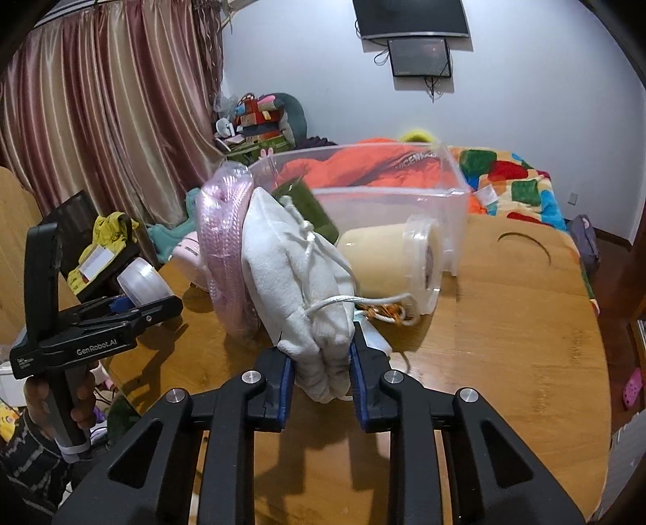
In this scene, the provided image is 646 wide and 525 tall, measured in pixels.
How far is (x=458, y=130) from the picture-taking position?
4.328ft

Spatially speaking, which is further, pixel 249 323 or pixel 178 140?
pixel 178 140

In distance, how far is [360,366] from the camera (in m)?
0.083

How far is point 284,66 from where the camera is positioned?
1519 mm

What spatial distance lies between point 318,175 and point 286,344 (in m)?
0.292

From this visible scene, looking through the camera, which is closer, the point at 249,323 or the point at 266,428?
the point at 266,428

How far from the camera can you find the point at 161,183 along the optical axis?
1533 millimetres

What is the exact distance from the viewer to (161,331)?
0.209 metres

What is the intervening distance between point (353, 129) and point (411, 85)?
57.9cm

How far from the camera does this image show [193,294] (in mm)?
247

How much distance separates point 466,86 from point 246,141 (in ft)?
5.386

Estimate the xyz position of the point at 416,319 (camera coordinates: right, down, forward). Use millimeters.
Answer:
(68, 35, 160)

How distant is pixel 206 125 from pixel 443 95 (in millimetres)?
1813

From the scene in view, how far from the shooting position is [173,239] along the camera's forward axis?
157.4 cm

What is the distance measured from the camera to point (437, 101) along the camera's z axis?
1.262 m

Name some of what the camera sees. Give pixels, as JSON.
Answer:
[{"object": "clear plastic bin", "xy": [388, 206]}, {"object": "clear sleeve", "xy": [396, 259]}]

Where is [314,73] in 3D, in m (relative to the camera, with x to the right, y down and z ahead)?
(-0.030, -1.489, 1.480)

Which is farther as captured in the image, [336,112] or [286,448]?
[336,112]
